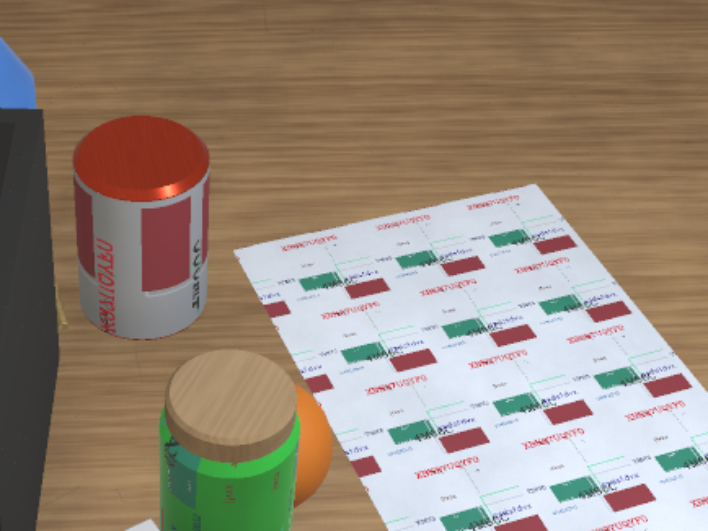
<question>Calculate the distance from the point at (261, 500) to the point at (482, 181).
Options: 40 cm | 19 cm | 82 cm</question>
<answer>40 cm</answer>
<question>Calculate the distance from the point at (410, 321) to the point at (661, 342).
Options: 15 cm | 31 cm</question>
<answer>15 cm</answer>
<question>Calculate the distance from the point at (387, 295) to the point at (617, 4).
Options: 19 cm | 9 cm | 39 cm</question>
<answer>39 cm</answer>
<question>I'd like the distance from the camera to the point at (261, 500).
Options: 114 cm | 36 cm | 20 cm | 64 cm</question>
<answer>64 cm</answer>
<question>So how far away from us is the point at (482, 181) in this picture?
Options: 98 cm | 199 cm</question>
<answer>98 cm</answer>
<question>which of the point at (168, 495) and the point at (661, 342) does the camera see from farther away
Options: the point at (661, 342) | the point at (168, 495)</question>
<answer>the point at (661, 342)</answer>
<question>Seen from the camera, which is farther off, the point at (617, 4) or the point at (387, 295)?
Options: the point at (617, 4) | the point at (387, 295)</question>
<answer>the point at (617, 4)</answer>
